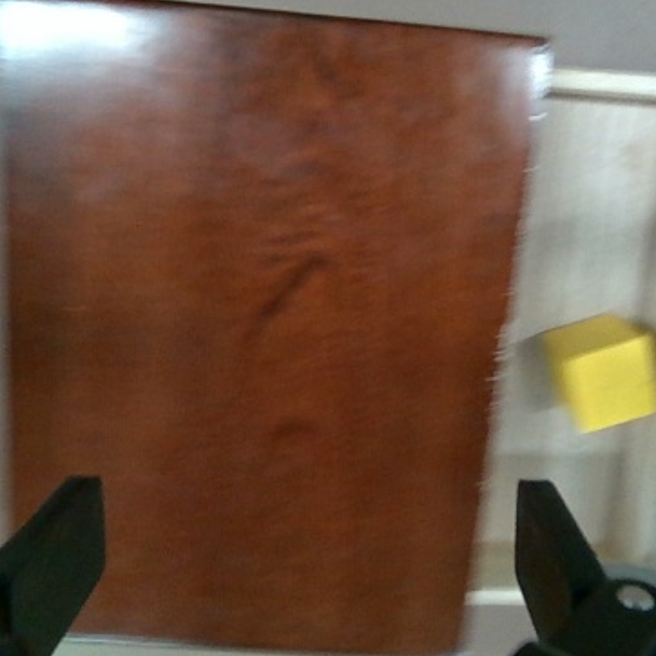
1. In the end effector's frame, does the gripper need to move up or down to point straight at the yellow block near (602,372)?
down
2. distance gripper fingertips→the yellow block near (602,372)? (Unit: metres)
0.292 m
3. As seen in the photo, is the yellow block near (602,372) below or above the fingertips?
above
